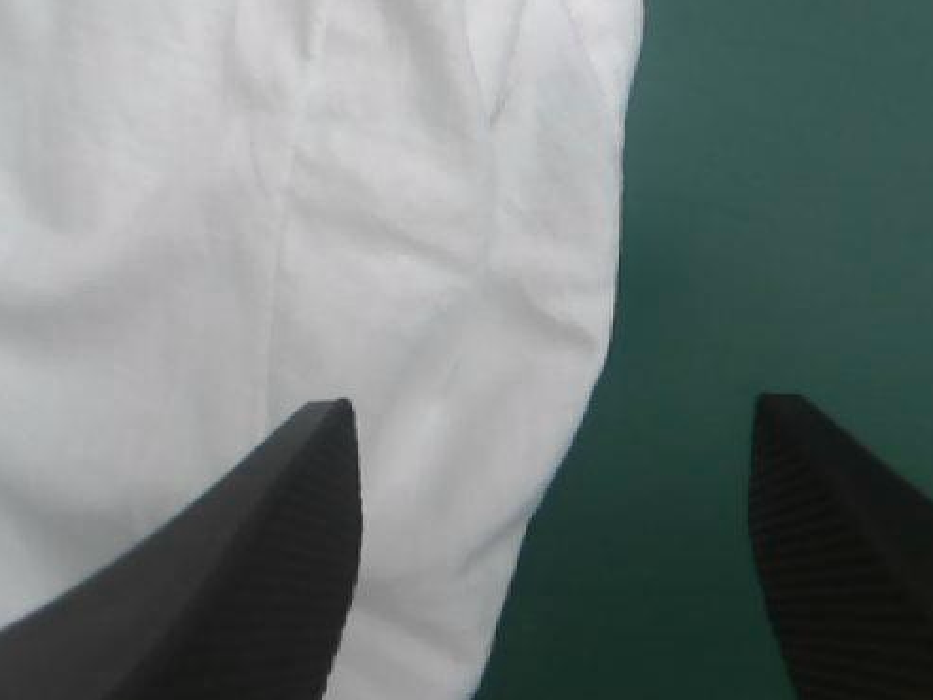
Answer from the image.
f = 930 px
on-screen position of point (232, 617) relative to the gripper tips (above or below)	below
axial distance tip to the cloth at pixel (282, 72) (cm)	8.9
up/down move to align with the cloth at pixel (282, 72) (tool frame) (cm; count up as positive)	3.3
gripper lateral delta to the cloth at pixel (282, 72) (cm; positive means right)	-5.4
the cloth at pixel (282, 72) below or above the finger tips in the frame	above
